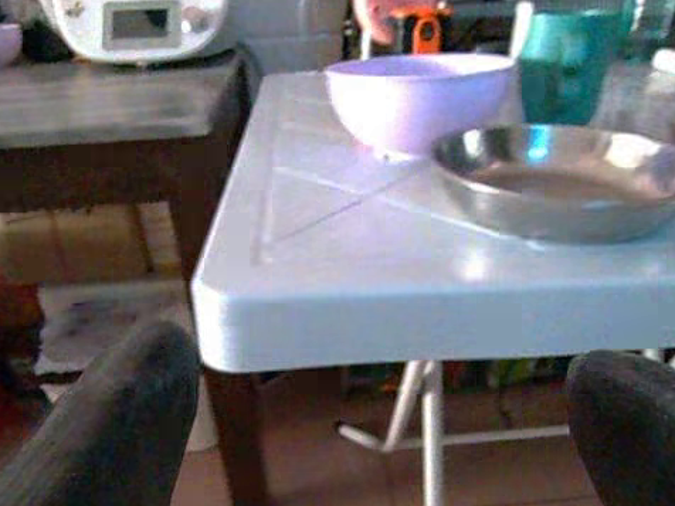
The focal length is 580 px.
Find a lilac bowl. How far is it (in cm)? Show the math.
Pixel: (399, 105)
Edge pixels: (333, 108), (502, 102)
Span in pixels = √((502 − 333)² + (108 − 102)²) = 169 px
Actual span ≈ 12.5 cm
Distance = focal length × actual span / span in pixels = 580 × 12.5 / 169 = 42.9 cm
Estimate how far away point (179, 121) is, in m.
0.61
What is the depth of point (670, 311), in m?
0.26
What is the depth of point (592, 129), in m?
0.38
